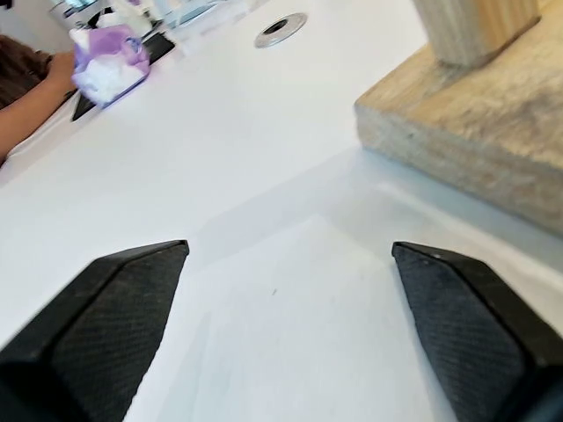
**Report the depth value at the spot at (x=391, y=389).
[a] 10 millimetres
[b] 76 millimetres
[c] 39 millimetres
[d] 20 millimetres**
[b] 76 millimetres

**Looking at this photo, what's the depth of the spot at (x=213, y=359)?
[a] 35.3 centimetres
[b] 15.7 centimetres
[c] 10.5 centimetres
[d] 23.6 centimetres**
[c] 10.5 centimetres

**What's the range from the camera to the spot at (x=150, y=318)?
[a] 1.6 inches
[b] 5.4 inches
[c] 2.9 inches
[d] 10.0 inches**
[c] 2.9 inches

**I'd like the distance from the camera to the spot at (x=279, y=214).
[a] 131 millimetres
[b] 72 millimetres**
[a] 131 millimetres

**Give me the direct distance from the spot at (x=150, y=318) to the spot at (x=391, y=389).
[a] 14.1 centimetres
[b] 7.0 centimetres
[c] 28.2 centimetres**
[b] 7.0 centimetres

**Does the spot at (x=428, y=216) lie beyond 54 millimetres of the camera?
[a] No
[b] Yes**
[b] Yes

